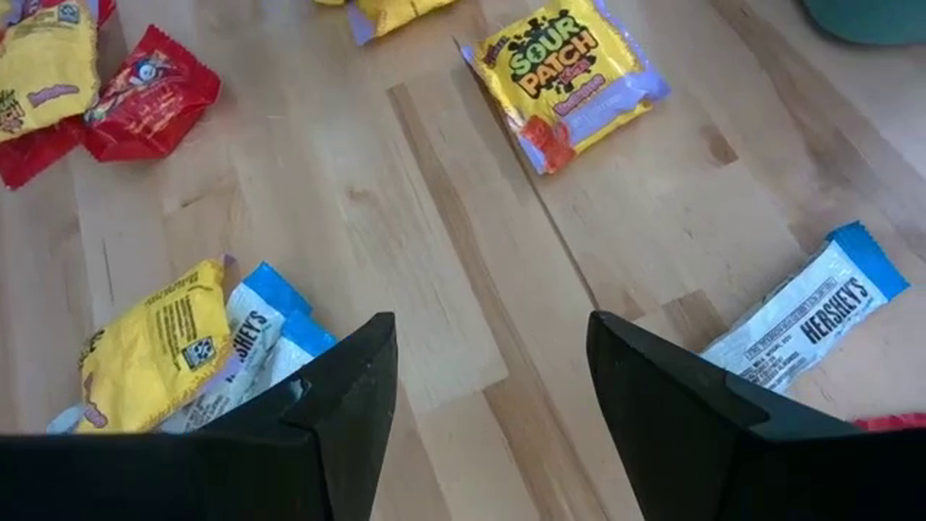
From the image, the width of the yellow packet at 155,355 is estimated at 6.7 centimeters.
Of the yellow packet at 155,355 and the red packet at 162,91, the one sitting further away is the red packet.
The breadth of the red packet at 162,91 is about 4.9 centimeters.
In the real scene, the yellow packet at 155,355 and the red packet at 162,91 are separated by 14.5 centimeters, point to point.
